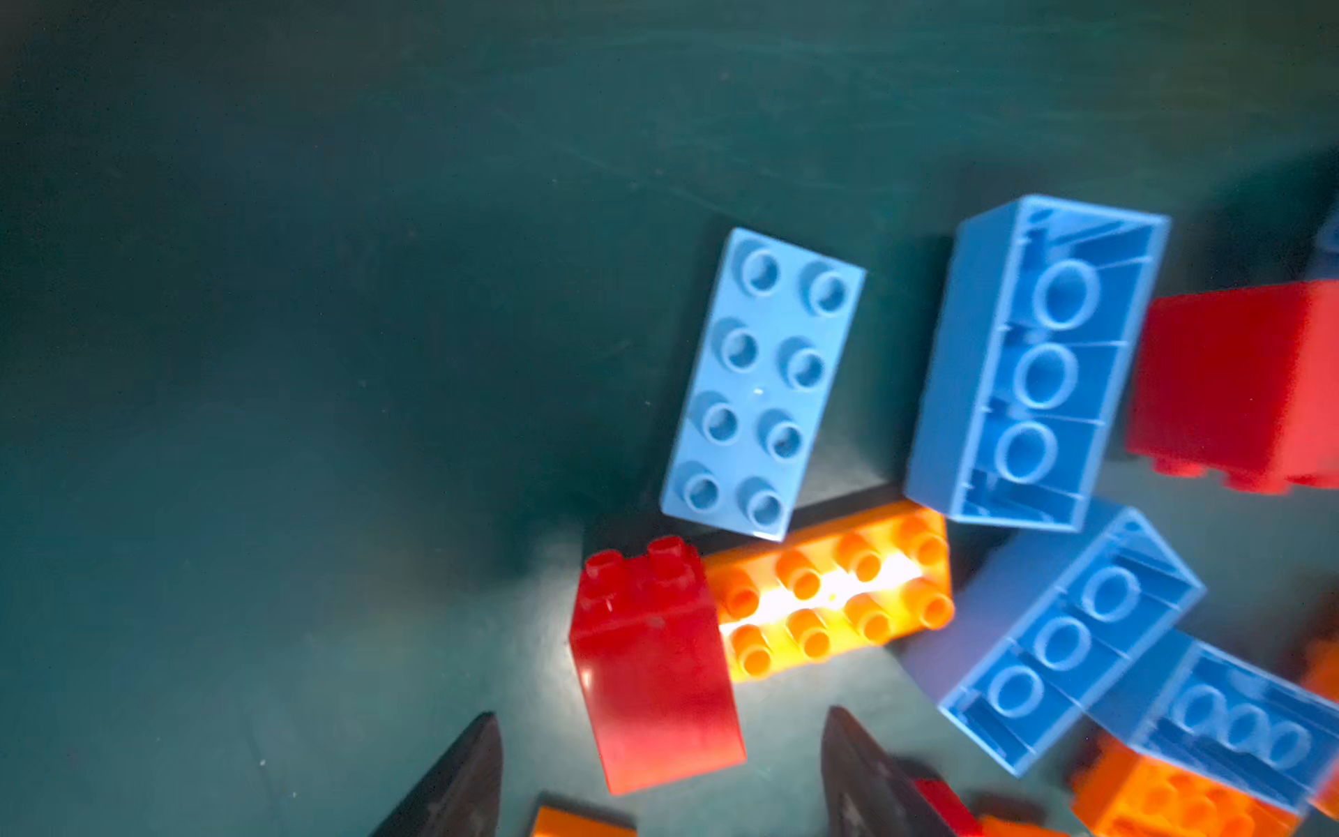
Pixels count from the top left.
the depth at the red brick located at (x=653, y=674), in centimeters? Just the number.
9.8
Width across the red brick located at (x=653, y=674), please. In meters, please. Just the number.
0.031
